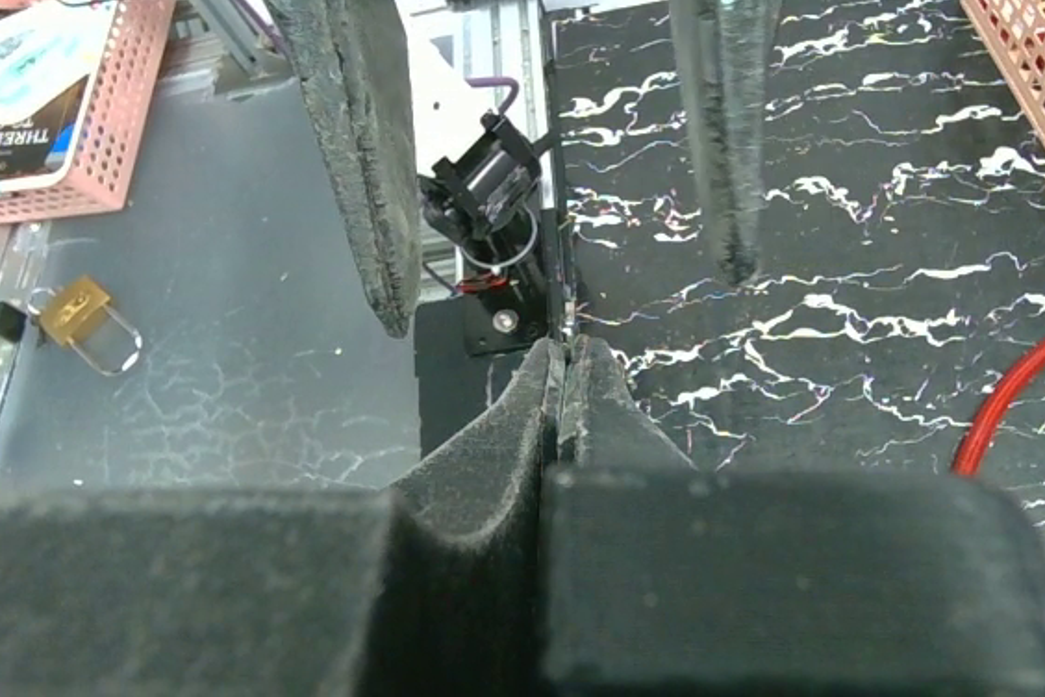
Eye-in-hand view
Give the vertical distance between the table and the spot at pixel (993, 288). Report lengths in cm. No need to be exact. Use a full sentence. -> Relative to the table, the height of the spot at pixel (993, 288) is 0 cm.
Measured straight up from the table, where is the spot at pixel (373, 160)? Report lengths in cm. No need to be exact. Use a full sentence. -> The spot at pixel (373, 160) is 48 cm above the table.
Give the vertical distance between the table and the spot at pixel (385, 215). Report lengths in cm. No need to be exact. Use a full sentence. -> Measured up from the table, the spot at pixel (385, 215) is at 47 cm.
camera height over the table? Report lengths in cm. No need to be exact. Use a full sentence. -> The lens's height over the table is 56 cm.
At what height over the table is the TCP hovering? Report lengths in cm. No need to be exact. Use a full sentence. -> The tool tip's height over the table is 42 cm.
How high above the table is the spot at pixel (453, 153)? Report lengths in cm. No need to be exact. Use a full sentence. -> Measured up from the table, the spot at pixel (453, 153) is at 15 cm.
